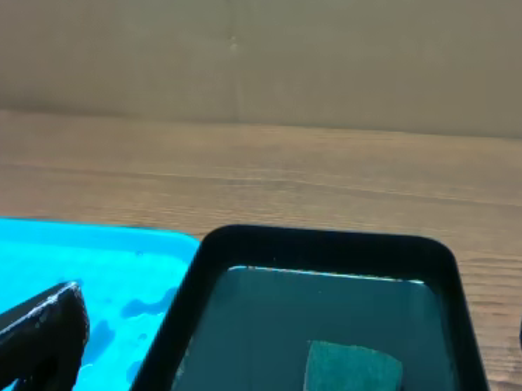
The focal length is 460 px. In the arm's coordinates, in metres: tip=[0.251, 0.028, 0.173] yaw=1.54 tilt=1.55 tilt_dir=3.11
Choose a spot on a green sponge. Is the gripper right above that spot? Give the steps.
Green sponge: pixel (348, 369)
Going straight down, the gripper lands: below the picture
Error right in the picture: about 0.026 m
Error up in the picture: about 0.105 m
Picture right, in the arm's axes = (cos(yaw), sin(yaw)) = (cos(1.54), sin(1.54)) = (0.031, 1.000)
Picture up, in the arm's axes = (-sin(yaw), cos(yaw)) = (-1.000, 0.031)
Move = error right * picture right + error up * picture up = 0.026 * (0.031, 1.000) + 0.105 * (-1.000, 0.031) = (-0.104, 0.029) m
Goal = tip + move = (0.251, 0.028) + (-0.104, 0.029) = (0.147, 0.057) m
Length of the move = sqrt((-0.104)^2 + 0.029^2) = 0.108 m
Lined up (within 0.02 m)? 0.108 >= 0.02, so no
